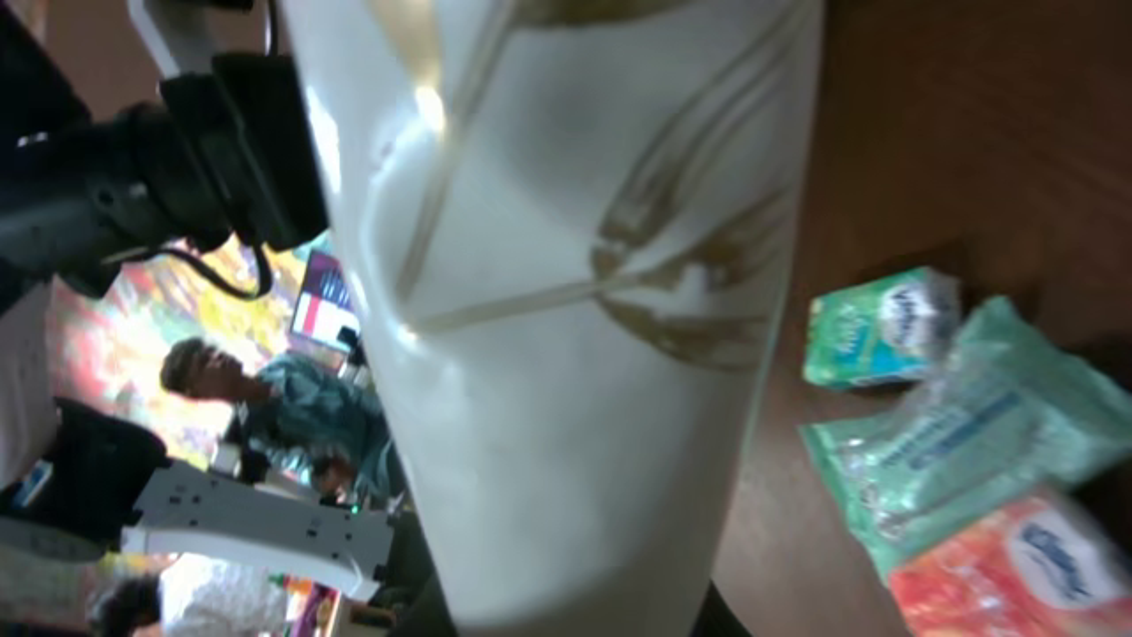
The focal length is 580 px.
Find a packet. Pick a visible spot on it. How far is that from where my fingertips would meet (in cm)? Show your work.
Where the fingertips would meet: at (559, 527), depth ≈ 9.5 cm
Packet: at (1012, 422), depth ≈ 21.4 cm
Ahead = object depth - fingertip depth = 21.4 - 9.5 = 11.9 cm
Right of the fingertips ≈ 17.1 cm
Down from the fingertips ≈ 0.5 cm
Distance = √(ahead² + right² + down²) = √(11.9² + 17.1² + 0.5²) = 20.8 cm
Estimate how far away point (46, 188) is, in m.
0.239
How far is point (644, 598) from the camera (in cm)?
6.0
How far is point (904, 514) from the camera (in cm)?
24.4
